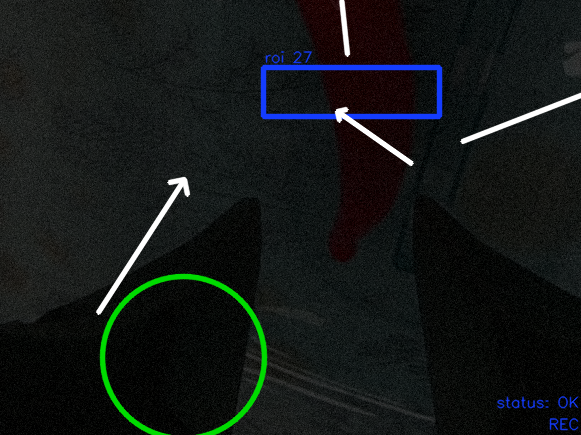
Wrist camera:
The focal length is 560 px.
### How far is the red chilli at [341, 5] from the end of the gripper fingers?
0.053 m

